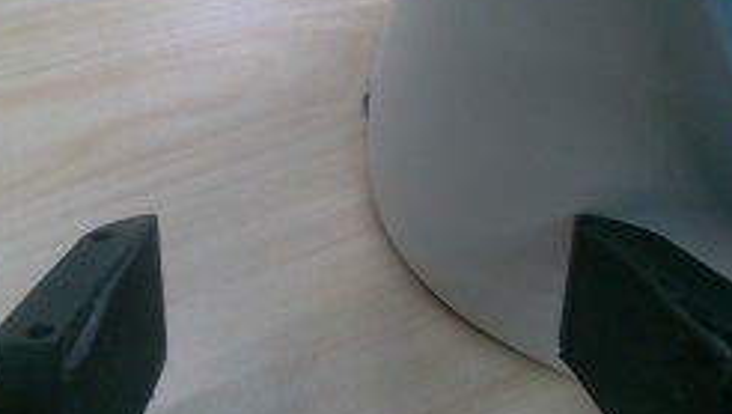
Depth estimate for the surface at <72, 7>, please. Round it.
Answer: 0.19m.
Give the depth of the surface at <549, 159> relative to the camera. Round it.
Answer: 0.10m.
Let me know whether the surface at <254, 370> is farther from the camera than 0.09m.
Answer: Yes.
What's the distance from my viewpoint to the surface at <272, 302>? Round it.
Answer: 0.15m.
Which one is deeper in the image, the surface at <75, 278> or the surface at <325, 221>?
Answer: The surface at <325, 221>.
